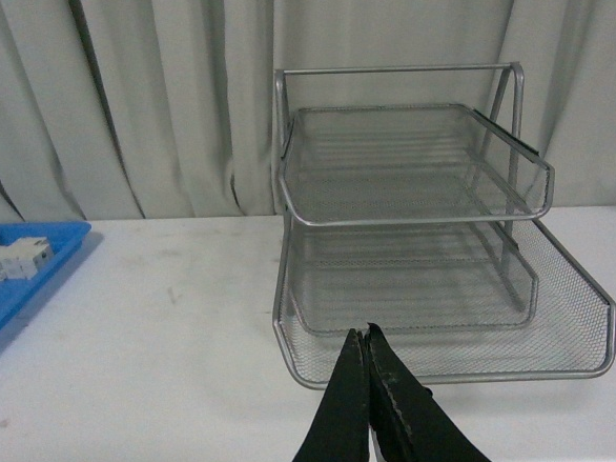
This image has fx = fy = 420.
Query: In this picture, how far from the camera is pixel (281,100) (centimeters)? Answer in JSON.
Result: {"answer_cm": 52.2}
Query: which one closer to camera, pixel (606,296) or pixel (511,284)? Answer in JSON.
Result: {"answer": "pixel (606,296)"}
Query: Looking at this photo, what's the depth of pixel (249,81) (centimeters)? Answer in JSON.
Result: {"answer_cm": 59.1}
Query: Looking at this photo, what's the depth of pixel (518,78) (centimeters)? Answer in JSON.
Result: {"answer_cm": 51.9}
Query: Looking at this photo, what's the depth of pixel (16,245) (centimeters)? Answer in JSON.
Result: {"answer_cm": 59.6}
